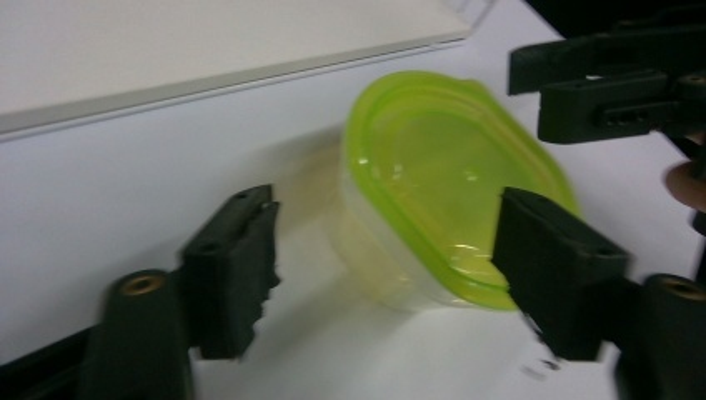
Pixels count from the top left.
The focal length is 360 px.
Q: At which pixel can you see the container, and how far away, in m? It may not be in the frame, in which case answer "N/A".
A: column 442, row 175, 0.141 m
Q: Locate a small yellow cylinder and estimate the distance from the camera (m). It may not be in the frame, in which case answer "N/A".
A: N/A
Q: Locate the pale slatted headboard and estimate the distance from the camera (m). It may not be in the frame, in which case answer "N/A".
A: N/A
Q: Depth comparison between the surface at column 390, row 282 and the surface at column 417, row 35: which is farther?
A: The surface at column 417, row 35.
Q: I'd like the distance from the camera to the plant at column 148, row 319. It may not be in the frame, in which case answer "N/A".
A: N/A
Q: Looking at this photo, would you say the surface at column 690, row 230 is nearer to the camera than the surface at column 327, row 257?
A: No.
